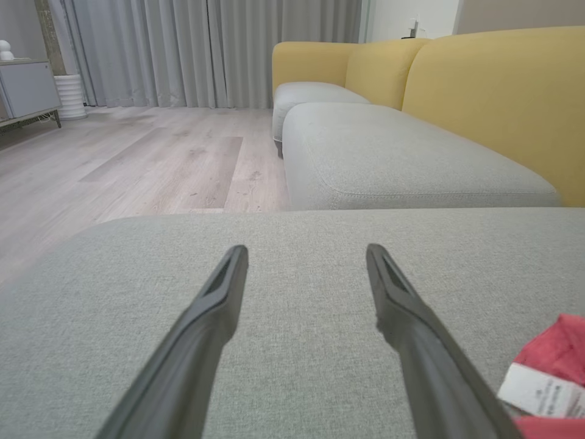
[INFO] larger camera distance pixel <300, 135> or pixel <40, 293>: pixel <300, 135>
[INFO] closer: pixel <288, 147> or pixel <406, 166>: pixel <406, 166>
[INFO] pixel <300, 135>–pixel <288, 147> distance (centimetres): 17.9
